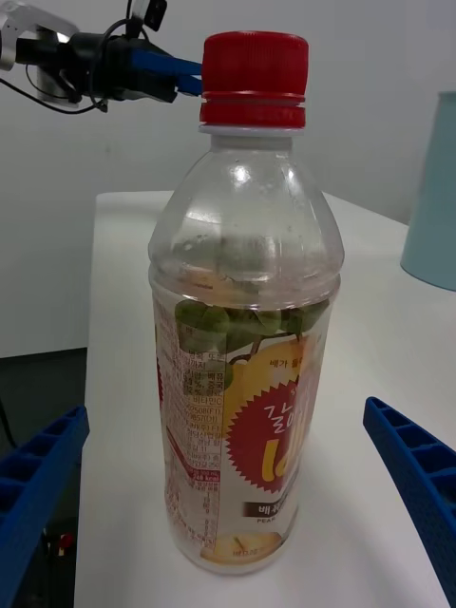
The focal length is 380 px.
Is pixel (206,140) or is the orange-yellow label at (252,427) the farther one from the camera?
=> pixel (206,140)
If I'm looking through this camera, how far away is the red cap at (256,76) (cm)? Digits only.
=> 9.7
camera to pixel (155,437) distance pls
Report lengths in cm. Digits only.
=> 24.3
